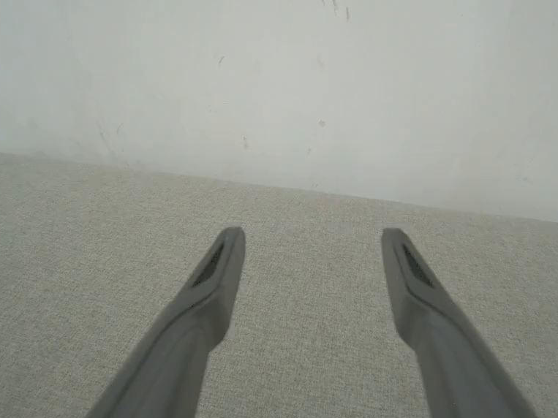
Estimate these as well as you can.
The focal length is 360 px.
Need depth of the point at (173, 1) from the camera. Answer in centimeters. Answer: 51.5 centimeters.
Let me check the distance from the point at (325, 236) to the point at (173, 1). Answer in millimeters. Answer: 397 millimeters.
